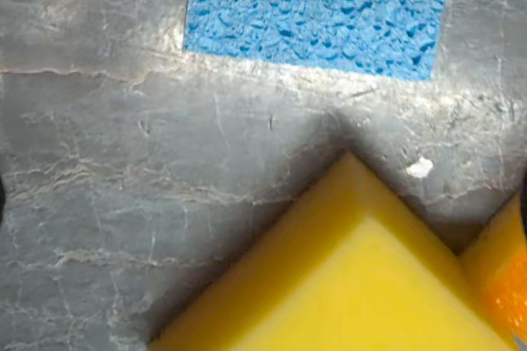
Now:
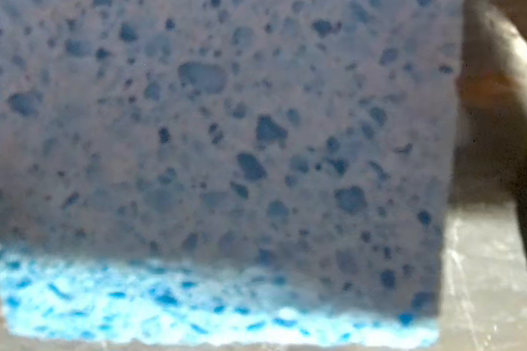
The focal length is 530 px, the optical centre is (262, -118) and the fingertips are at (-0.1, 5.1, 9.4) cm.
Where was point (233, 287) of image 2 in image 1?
[324, 27]
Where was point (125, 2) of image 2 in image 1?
out of view
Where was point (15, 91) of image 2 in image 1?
out of view
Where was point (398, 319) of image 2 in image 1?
[412, 59]
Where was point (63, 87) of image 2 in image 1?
out of view
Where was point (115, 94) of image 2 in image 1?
out of view
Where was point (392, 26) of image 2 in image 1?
out of view
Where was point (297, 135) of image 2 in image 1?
out of view
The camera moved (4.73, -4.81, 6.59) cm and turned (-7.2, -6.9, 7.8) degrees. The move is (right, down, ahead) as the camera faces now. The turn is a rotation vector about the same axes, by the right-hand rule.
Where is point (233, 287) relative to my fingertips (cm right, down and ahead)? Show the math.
In image 1: (324, 27)
Lens distortion: small
Without the rotation = (324, 27) rotated by (7.2, 6.9, -7.8) degrees = (402, -54)
Shift in y = -54 - 287 = -341 px
Pixels from centre = -54 - (-118) = 64 px
Depth = (focal length × move down - pixels from centre × move ahead) / shift = (530 × (-4.81) - 64 × 6.59) / (-341) = (-2549.3 - 421.76) / (-341) = -2971.06 / (-341) = 8.7 cm
Right of the camera ≈ -0.5 cm
Down from the camera ≈ 6.2 cm
From the fingertips = (right, down, depth) - fingertips = (-0.5, 6.2, 8.7) - (-0.1, 5.1, 9.4) = (-0.4, 1.1, -0.7) cm
Between the fingers? yes
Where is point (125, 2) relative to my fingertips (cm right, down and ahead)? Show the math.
In image 1: out of view, so can't triangulate
Depth ≈ 7.5 cm
Right of the camera = (x - centre x) × depth / focal length = (125 - 262) × 7.5 / 530 = -1.9 cm
Down from the camera = (y - centre y) × depth / focal length = (2 - (-118)) × 7.5 / 530 = 1.7 cm
From the fingertips = (right, down, depth) - fingertips = (-1.9, 1.7, 7.5) - (-0.1, 5.1, 9.4) = (-1.8, -3.4, -1.9) cm
Between the fingers? no
